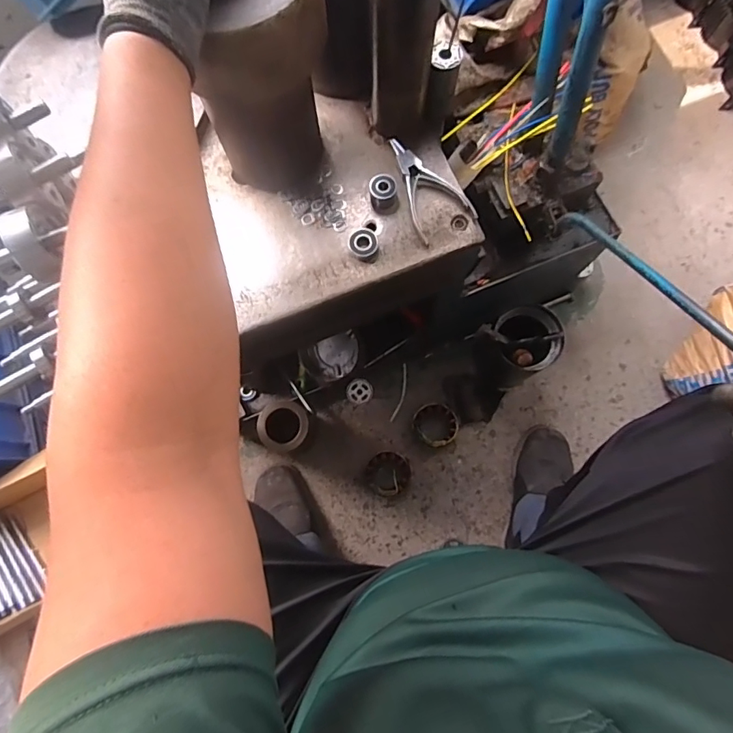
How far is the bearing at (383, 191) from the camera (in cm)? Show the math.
Opposite edges: (383, 173), (383, 214)
Physical size ≈ 4.8 cm
Size in pixels = 214 - 173 = 41 px
Focal length ≈ 460 px
Distance from the camera = focal length · physical size / size in pixels = 460 · 4.8 / 41 = 53.9 cm
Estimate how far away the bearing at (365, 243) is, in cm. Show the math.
Opposite edges: (363, 227), (363, 262)
Physical size ≈ 3.9 cm
Size in pixels = 262 - 227 = 35 px
Distance from the camera = focal length · physical size / size in pixels = 460 · 3.9 / 35 = 51.3 cm
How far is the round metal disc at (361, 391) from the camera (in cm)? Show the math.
Opposite edges: (345, 391), (373, 391)
Physical size ≈ 5.8 cm
Size in pixels = 373 - 345 = 28 px
Distance from the camera = focal length · physical size / size in pixels = 460 · 5.8 / 28 = 95.3 cm
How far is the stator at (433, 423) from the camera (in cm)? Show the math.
Opposite edges: (412, 425), (459, 425)
Physical size ≈ 9.3 cm
Size in pixels = 459 - 412 = 47 px
Distance from the camera = focal length · physical size / size in pixels = 460 · 9.3 / 47 = 91.0 cm
